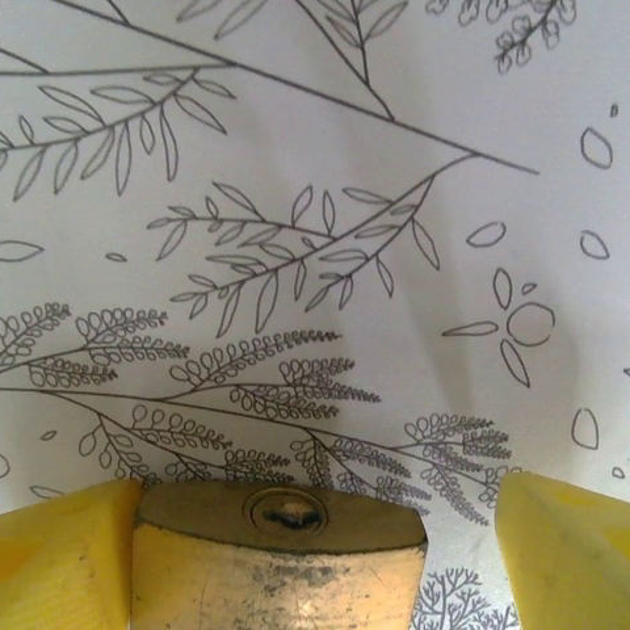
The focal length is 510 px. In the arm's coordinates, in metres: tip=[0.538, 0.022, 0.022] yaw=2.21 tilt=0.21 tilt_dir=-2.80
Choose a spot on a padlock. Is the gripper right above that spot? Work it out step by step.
Padlock: at (280, 545)
Spot straight below the gripper: (322, 502)
Offset right in the image ≈ -0.007 m
Offset up in the image ≈ 0.004 m
Image right, in the arm's axes = (cos(yaw), sin(yaw)) = (cos(2.21), sin(2.21)) = (-0.597, 0.803)
Image up, in the arm's axes = (-sin(yaw), cos(yaw)) = (-0.803, -0.597)
Move = offset right · image right + offset up · image up = -0.007 · (-0.597, 0.803) + 0.004 · (-0.803, -0.597) = (0.001, -0.008) m
New position = tip + move = (0.538, 0.022) + (0.001, -0.008) = (0.539, 0.014) m
Distance to move = √(0.001² + (-0.008)²) = 0.008 m
Lined up (within 0.02 m)? 0.008 < 0.02, so yes
